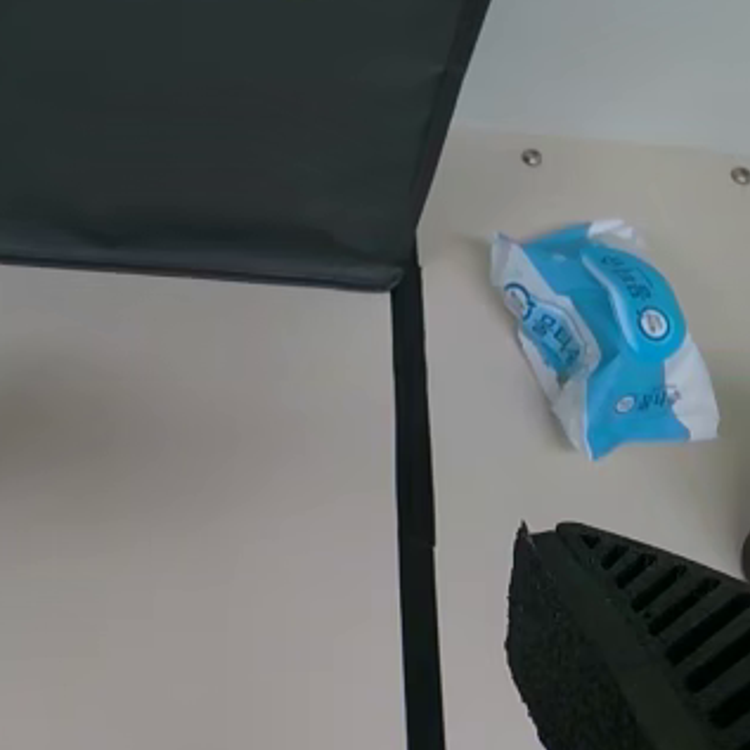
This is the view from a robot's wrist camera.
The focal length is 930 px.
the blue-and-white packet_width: 0.081 m
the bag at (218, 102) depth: 0.428 m
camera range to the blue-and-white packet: 0.465 m
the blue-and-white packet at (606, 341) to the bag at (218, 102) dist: 0.223 m
